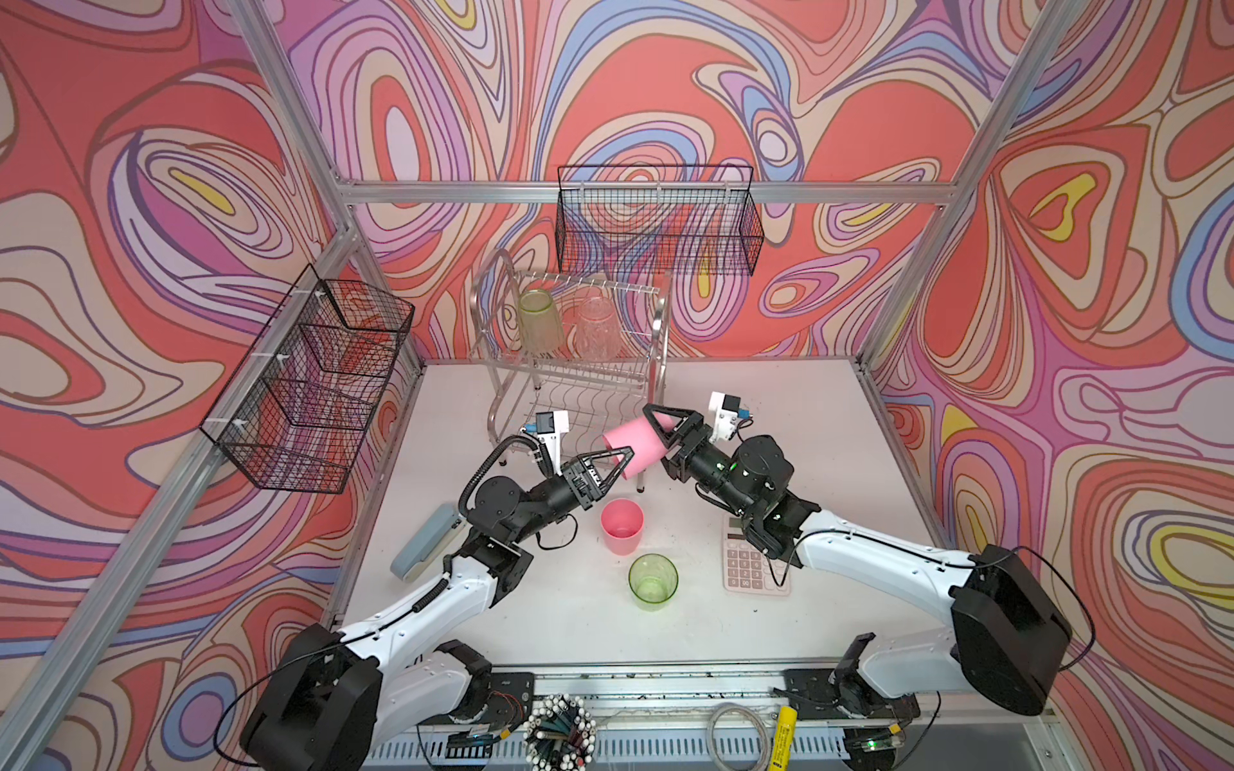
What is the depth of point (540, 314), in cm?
81.8
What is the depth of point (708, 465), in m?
0.668
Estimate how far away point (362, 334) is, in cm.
102.6
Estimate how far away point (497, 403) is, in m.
0.963
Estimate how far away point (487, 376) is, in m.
0.920
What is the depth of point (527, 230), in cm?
101.2
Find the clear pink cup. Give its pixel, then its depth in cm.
(596, 322), 81.2 cm
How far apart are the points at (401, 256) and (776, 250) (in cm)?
83.3
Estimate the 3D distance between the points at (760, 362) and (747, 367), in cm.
4.3
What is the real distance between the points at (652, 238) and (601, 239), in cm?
11.2
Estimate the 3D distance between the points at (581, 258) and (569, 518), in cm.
63.9
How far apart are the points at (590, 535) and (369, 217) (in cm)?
78.8
